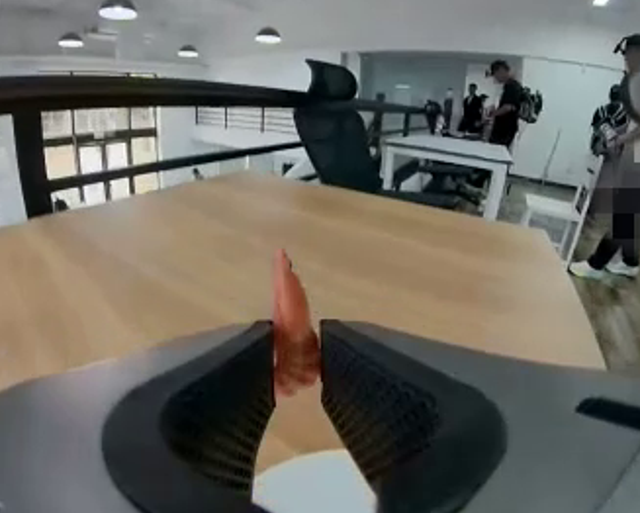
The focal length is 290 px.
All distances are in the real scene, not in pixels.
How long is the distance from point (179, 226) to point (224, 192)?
0.195 m

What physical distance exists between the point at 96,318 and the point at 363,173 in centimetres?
114.4

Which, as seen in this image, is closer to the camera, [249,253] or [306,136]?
[249,253]

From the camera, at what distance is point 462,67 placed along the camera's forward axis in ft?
14.601

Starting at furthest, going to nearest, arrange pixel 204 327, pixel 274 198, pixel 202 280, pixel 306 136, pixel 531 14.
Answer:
pixel 531 14 → pixel 306 136 → pixel 274 198 → pixel 202 280 → pixel 204 327

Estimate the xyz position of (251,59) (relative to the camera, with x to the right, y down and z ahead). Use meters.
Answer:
(-1.577, -4.525, 5.741)

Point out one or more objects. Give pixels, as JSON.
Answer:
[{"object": "small orange-red shrimp", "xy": [292, 316]}]

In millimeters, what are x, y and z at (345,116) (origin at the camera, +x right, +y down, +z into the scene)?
(120, -605, 1192)

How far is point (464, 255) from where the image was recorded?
445mm

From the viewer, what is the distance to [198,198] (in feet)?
1.898

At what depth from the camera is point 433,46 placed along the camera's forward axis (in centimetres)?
427.4

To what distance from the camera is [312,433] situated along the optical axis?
19.8 centimetres

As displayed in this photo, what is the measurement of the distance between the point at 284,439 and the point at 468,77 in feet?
20.051

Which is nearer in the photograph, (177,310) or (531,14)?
(177,310)

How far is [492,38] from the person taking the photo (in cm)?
378.9

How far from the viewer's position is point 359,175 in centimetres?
120.5

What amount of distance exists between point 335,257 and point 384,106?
1829 millimetres

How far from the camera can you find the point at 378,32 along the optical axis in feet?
14.897
